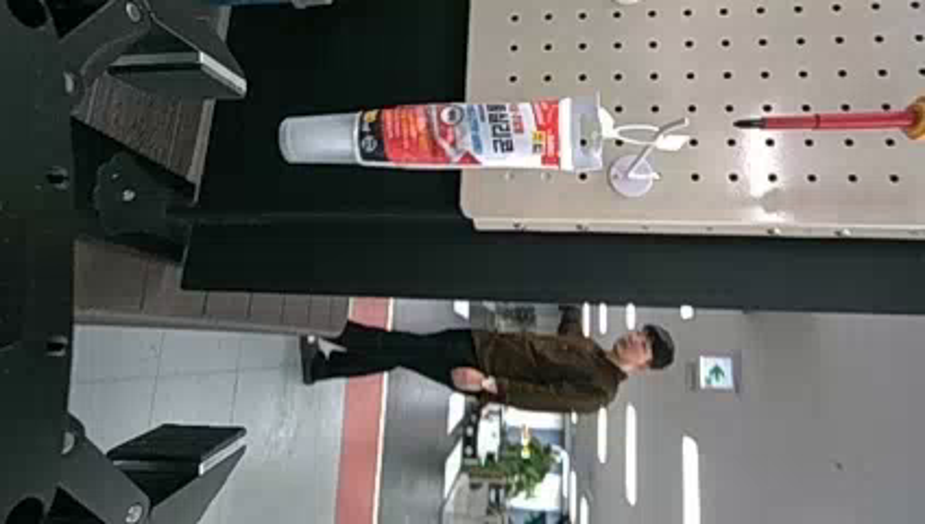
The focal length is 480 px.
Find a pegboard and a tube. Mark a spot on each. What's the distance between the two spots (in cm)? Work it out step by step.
Pegboard: at (718, 62), depth ~ 38.5 cm
Tube: at (531, 136), depth ~ 28.9 cm
Gap in the image plane ~ 18.8 cm
Depth gap = 38.5 - 28.9 = 9.6 cm
Total distance = sqrt(gap in the image plane**2 + depth gap**2) = sqrt(18.8**2 + 9.6**2) = 21.1 cm
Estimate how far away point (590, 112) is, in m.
0.291
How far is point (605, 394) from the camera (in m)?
2.191
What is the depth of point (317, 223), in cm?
43.0
